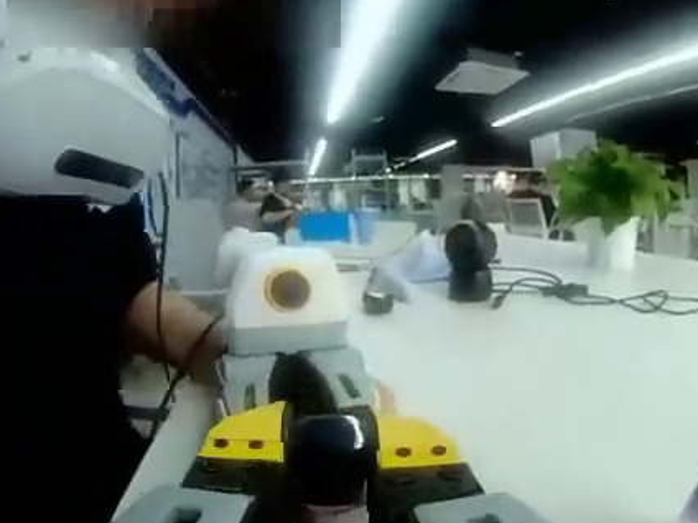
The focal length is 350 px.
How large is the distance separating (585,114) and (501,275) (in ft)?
14.358

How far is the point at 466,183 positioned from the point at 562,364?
4965 mm

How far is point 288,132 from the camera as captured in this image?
213.15 inches

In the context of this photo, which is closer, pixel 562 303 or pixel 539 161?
pixel 562 303

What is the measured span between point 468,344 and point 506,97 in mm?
4735

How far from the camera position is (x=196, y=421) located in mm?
248

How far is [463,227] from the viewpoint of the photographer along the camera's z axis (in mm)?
569

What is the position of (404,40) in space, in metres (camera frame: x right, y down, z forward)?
(0.570, -2.231, 2.989)

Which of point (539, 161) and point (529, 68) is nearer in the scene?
point (529, 68)

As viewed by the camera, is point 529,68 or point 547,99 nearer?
point 529,68

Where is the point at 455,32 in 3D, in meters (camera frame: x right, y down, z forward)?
(1.043, -2.205, 2.731)

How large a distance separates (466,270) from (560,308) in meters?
0.175

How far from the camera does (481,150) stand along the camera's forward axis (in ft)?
15.837

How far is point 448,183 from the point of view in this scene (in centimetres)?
509.4

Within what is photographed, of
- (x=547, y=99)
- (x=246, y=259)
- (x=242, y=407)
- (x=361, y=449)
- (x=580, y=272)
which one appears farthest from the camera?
(x=547, y=99)

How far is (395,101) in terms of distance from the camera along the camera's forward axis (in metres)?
4.594

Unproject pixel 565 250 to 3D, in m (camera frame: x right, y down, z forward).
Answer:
(0.710, -0.026, 0.988)

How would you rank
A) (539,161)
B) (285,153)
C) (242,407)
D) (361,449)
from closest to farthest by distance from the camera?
(361,449) → (242,407) → (539,161) → (285,153)

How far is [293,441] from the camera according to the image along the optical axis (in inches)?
3.66

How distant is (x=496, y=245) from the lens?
56.0 centimetres

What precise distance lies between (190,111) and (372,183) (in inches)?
119.60

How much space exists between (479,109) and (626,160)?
464.2 cm

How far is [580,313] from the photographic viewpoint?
0.445m
